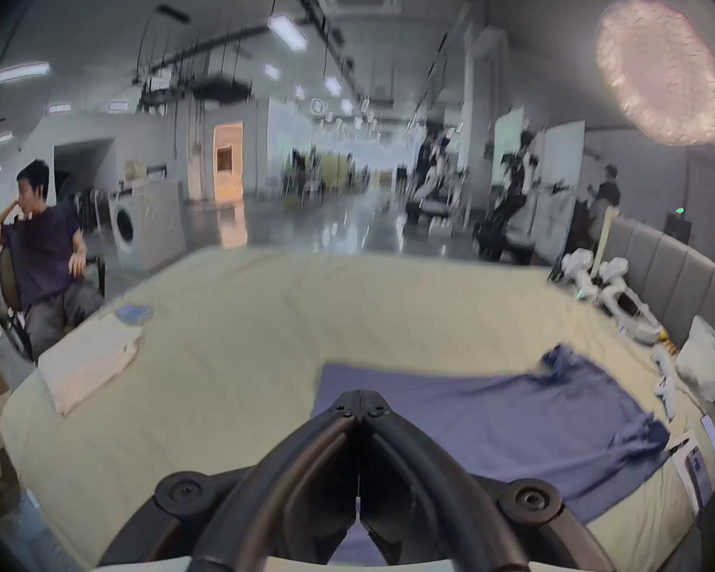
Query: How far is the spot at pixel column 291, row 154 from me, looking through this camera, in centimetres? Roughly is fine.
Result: 625 cm
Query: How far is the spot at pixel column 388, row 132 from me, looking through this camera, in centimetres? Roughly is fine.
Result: 608 cm
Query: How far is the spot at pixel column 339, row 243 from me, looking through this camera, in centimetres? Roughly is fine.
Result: 292 cm
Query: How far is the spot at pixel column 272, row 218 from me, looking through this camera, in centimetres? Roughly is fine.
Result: 410 cm
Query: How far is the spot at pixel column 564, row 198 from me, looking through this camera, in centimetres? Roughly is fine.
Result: 208 cm
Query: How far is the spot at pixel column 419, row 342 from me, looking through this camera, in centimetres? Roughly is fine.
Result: 50 cm
